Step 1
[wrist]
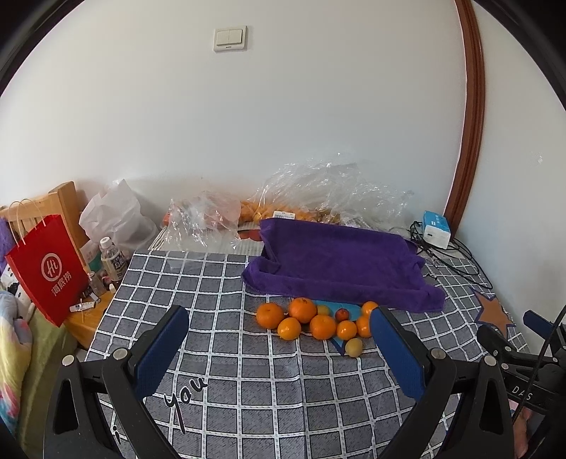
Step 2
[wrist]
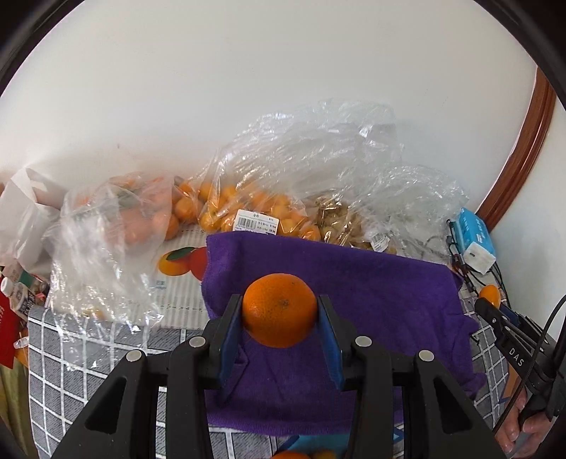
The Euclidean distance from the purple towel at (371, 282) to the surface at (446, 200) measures 19.7 centimetres.
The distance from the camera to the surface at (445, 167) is 33.8 centimetres.
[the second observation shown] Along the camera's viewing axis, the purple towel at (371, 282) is 26.9 centimetres out.
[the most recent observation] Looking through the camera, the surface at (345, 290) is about 25.9 centimetres away.
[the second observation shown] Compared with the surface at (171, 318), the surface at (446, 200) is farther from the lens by 7.3 centimetres.
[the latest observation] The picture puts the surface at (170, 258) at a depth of 25.6 centimetres.
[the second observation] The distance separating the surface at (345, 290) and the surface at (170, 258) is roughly 22.5 centimetres.
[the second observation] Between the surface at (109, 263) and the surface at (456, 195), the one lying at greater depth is the surface at (456, 195).
